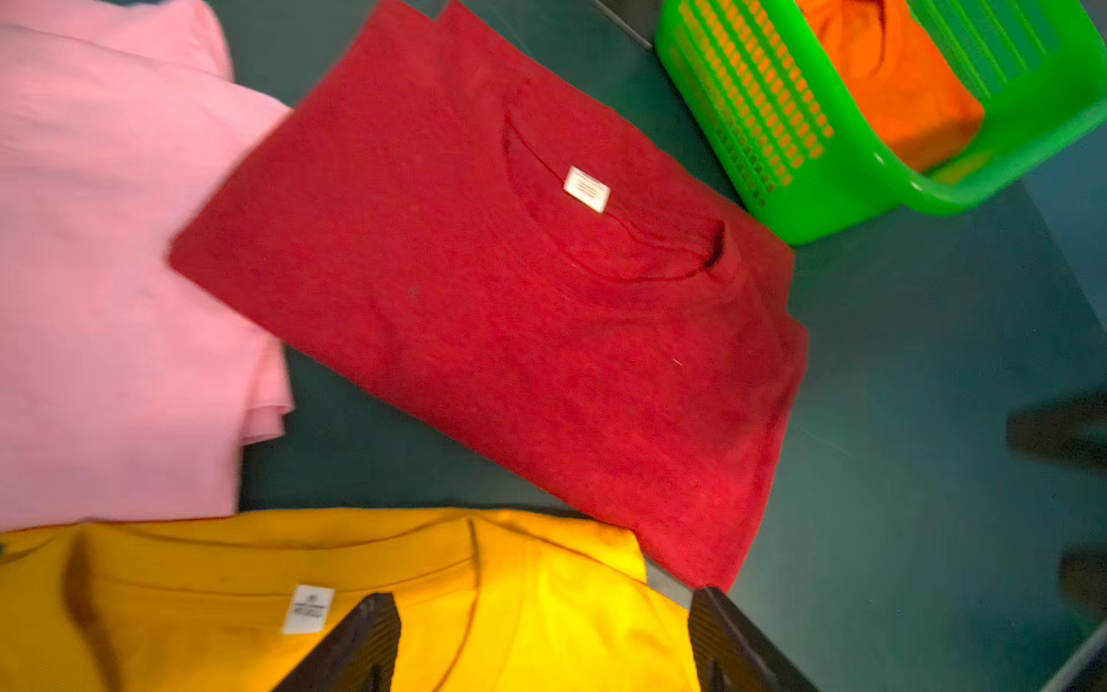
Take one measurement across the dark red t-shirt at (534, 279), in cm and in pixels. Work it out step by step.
Physical size ≈ 31.2 cm
Opposite edges: (288, 118), (780, 440)
Apparent size = √((780 - 288)² + (440 - 118)²) = 588 px
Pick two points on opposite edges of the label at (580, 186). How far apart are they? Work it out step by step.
Physical size ≈ 2.8 cm
Opposite edges: (566, 178), (607, 201)
Apparent size = √((607 - 566)² + (201 - 178)²) = 47 px
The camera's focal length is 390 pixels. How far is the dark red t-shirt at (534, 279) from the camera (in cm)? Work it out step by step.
Distance from the camera = focal length · physical size / apparent size = 390 · 31.2 / 588 = 20.7 cm
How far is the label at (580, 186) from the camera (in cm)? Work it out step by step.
Distance from the camera = focal length · physical size / apparent size = 390 · 2.8 / 47 = 23.2 cm
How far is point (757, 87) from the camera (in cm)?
22.7
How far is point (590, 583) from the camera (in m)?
0.174
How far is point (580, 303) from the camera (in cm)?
21.3
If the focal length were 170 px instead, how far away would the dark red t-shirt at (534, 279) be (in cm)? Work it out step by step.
Distance from the camera = focal length · physical size / apparent size = 170 · 31.2 / 588 = 9.0 cm
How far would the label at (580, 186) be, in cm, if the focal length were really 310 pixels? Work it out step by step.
Distance from the camera = focal length · physical size / apparent size = 310 · 2.8 / 47 = 18.5 cm
